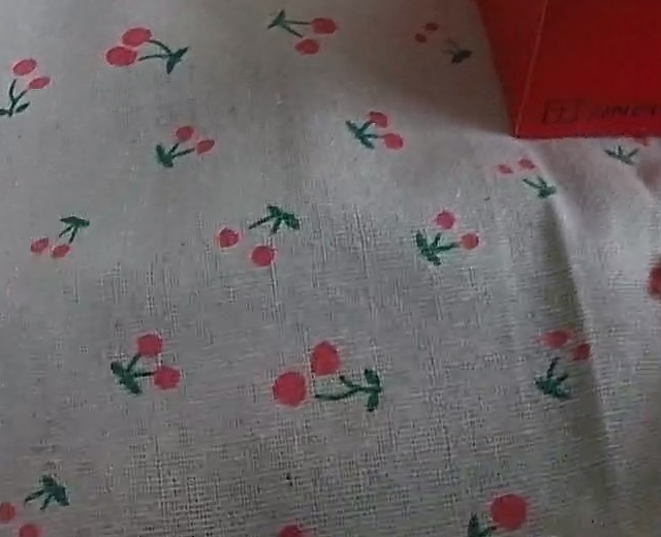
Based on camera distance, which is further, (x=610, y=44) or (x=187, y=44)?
(x=187, y=44)

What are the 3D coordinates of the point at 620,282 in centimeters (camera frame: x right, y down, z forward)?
(5.7, 0.2, 14.1)

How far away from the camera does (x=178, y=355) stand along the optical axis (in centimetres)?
13.6

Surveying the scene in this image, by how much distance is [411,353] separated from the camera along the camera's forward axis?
0.135 metres

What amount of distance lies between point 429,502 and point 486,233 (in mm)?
53

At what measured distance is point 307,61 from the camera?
164mm

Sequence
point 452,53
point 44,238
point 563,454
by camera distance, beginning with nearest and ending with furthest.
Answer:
point 563,454 → point 44,238 → point 452,53

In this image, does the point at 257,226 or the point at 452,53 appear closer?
the point at 257,226

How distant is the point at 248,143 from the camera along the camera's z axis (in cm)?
15.3

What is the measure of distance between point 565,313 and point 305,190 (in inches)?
2.18

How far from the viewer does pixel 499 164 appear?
0.505 ft

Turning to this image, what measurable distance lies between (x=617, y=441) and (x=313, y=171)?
77 mm

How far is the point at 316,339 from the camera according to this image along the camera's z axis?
13.7cm

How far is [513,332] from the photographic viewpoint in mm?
136

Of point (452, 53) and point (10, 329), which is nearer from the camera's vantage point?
point (10, 329)

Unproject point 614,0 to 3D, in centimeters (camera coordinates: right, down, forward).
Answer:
(5.1, -5.1, 12.8)

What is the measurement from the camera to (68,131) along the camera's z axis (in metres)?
0.157

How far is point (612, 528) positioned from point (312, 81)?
0.108 m

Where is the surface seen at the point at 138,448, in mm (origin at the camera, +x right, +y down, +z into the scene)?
(-34, 31, 128)

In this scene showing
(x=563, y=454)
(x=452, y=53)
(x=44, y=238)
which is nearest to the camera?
(x=563, y=454)

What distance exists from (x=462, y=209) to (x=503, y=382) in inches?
1.41

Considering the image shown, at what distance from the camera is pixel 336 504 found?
0.405ft

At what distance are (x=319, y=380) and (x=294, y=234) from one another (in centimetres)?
2.9
